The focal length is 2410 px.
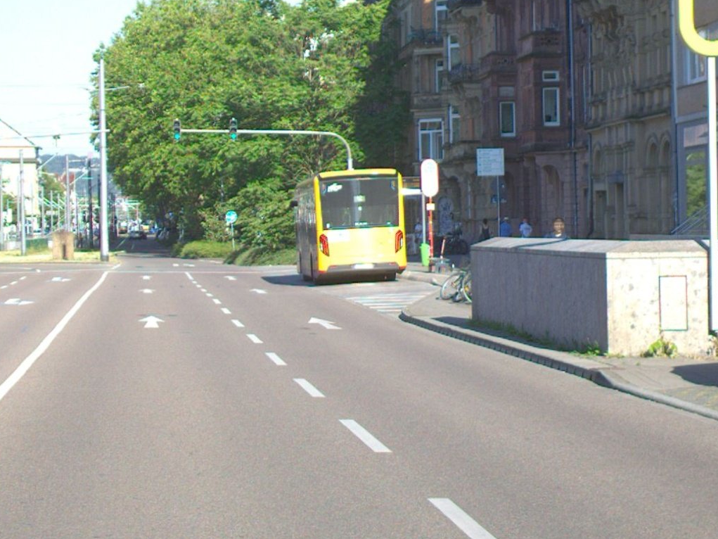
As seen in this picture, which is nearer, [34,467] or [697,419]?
[34,467]

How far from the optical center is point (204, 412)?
20.4 metres

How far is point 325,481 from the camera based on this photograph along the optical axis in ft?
48.4

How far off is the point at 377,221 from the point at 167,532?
56.6 metres

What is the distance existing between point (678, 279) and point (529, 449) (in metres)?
10.8

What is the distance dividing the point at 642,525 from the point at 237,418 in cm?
758

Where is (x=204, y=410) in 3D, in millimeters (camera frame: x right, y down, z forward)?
(-1311, 1190, 20529)

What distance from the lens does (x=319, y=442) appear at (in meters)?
17.6

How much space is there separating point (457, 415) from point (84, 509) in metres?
7.45

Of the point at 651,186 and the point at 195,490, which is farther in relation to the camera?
the point at 651,186

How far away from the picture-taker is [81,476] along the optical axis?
1499 cm

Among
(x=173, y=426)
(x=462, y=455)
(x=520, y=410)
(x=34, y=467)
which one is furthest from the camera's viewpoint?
(x=520, y=410)

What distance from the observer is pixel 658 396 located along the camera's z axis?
900 inches

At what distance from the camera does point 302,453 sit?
1671 cm

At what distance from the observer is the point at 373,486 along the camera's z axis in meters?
14.7

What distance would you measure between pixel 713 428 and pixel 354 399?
434cm

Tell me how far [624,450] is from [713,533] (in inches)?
185

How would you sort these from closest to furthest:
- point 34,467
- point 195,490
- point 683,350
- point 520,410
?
point 195,490, point 34,467, point 520,410, point 683,350

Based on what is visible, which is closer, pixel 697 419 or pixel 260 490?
pixel 260 490

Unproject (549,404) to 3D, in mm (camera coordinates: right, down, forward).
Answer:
(1739, 1216, 22013)

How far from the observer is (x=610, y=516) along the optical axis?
13.0m

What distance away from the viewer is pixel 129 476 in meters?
15.0

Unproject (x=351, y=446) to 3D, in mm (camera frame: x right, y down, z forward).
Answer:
(-53, 1264, 17369)
